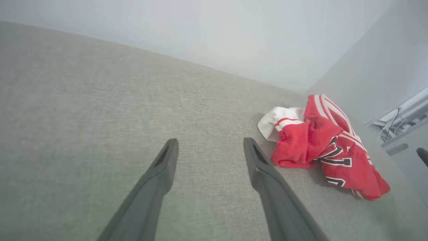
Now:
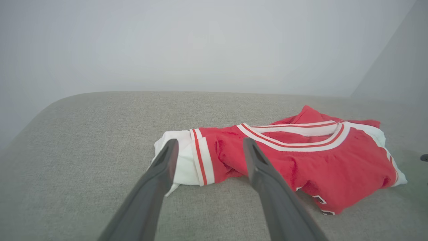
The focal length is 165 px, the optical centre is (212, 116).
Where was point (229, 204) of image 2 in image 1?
[173, 194]
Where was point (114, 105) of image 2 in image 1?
[29, 44]
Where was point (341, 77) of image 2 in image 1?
[299, 75]
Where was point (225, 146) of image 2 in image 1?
moved
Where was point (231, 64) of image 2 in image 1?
[200, 32]
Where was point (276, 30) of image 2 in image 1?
[255, 8]
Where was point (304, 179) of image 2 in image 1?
hidden
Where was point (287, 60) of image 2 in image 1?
[257, 44]
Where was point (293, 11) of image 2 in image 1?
out of view
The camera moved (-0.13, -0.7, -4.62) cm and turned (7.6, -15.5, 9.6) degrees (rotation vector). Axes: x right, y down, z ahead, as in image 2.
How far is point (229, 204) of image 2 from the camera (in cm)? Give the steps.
In image 1: (173, 194)
Lens distortion: small
With the camera's turn undone = (173, 194) rotated by (-7.6, 15.5, -9.6) degrees = (233, 223)
Parallax in y = 223 - 204 = 19 px
Pixels from centre = 223 - 116 = 107 px
Depth = (focal length × move down - pixels from centre × move ahead) / parallax = (165 × (-0.7) - 107 × (-4.62)) / 19 = (-115.5 - (-494.34)) / 19 = 378.84 / 19 = 19.9 cm
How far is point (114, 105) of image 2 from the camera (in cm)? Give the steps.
In image 1: (29, 44)
Lens distortion: too large to triangulate
Depth ≈ 33.6 cm
